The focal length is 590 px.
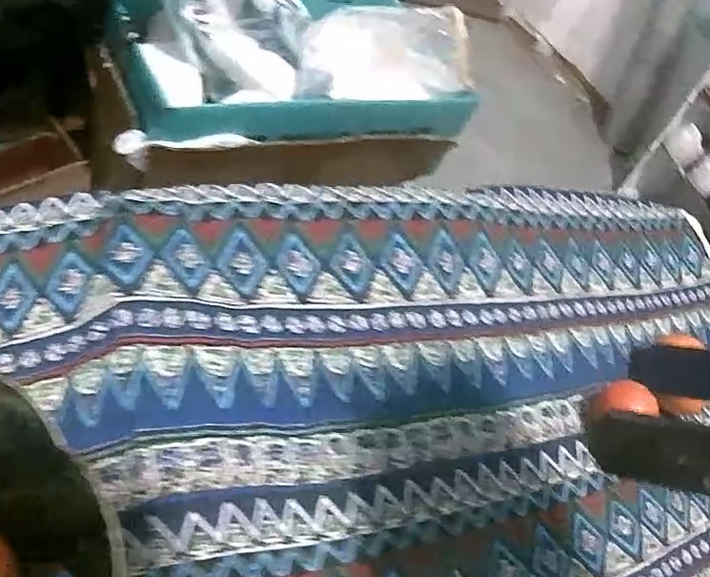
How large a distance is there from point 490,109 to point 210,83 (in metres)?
1.014

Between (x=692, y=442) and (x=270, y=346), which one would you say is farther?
(x=270, y=346)

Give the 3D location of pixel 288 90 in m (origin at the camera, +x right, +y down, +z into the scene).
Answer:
(-0.059, -0.199, 0.557)

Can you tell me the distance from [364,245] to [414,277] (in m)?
0.039

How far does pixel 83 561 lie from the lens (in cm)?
18.6

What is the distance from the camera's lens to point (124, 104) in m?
0.494

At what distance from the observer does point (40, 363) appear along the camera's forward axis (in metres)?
0.267

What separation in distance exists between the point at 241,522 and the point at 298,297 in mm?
145

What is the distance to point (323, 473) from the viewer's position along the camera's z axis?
0.920ft

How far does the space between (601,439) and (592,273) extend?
363mm

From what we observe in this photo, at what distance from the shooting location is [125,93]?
496 mm

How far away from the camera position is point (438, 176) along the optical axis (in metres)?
1.130

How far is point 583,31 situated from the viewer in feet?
5.452

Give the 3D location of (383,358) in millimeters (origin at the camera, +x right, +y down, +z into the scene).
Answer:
(17, 41, 347)

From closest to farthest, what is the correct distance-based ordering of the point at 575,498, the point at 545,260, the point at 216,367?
the point at 216,367
the point at 575,498
the point at 545,260

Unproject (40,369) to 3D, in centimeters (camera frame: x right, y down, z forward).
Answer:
(-16.0, 3.7, 26.6)

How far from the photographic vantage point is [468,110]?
0.618 metres

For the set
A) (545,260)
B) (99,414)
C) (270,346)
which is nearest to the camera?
(99,414)

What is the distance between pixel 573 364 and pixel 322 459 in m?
0.222

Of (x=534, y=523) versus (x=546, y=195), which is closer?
(x=534, y=523)

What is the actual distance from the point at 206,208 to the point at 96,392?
0.135m

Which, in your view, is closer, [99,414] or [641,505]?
[99,414]

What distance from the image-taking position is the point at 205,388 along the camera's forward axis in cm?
27.4
